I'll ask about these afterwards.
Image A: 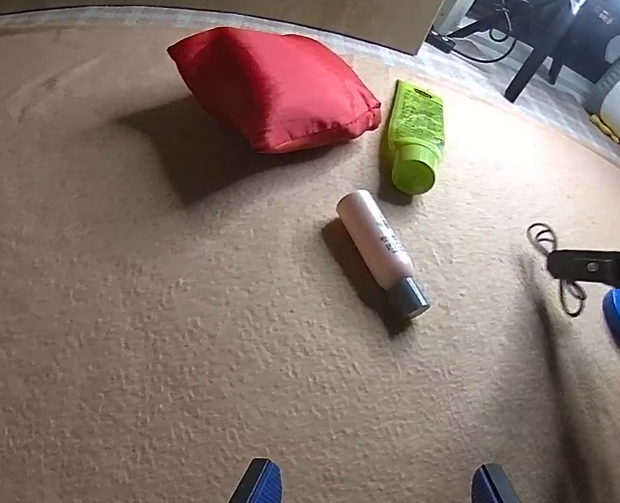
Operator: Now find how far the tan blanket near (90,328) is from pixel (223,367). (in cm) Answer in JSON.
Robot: {"answer_cm": 6.3}
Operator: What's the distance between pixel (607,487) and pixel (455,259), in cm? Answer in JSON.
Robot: {"answer_cm": 16.9}
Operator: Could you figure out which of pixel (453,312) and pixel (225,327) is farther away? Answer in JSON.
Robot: {"answer": "pixel (453,312)"}
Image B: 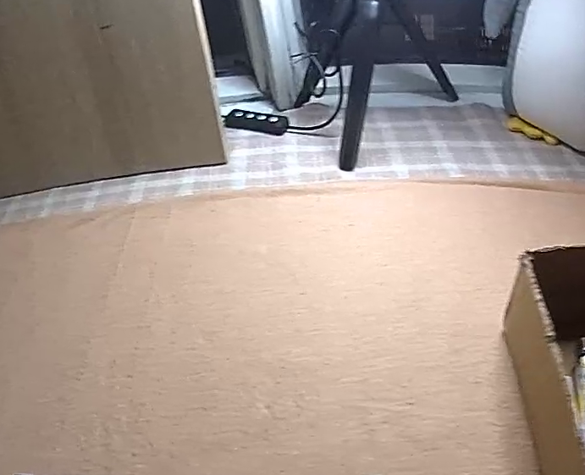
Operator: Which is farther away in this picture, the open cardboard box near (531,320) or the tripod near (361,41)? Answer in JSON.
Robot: {"answer": "tripod"}
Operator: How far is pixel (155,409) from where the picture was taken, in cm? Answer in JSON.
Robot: {"answer_cm": 30.2}
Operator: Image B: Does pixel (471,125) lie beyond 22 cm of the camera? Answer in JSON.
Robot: {"answer": true}
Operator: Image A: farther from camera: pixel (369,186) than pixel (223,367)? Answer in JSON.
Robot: {"answer": true}
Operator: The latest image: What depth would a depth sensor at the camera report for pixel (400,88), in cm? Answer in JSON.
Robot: {"answer_cm": 58.9}
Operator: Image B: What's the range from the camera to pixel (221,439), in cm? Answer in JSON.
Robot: {"answer_cm": 28.3}
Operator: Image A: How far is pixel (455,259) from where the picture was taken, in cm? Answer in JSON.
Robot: {"answer_cm": 25.6}
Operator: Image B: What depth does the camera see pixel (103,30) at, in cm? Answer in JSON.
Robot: {"answer_cm": 43.6}
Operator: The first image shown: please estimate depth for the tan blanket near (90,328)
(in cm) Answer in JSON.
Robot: {"answer_cm": 17.4}
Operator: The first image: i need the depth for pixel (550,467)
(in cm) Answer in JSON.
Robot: {"answer_cm": 18.6}
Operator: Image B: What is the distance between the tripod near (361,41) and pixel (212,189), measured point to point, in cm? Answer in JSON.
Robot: {"answer_cm": 19.6}
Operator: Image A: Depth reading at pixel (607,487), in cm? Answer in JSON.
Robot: {"answer_cm": 18.5}
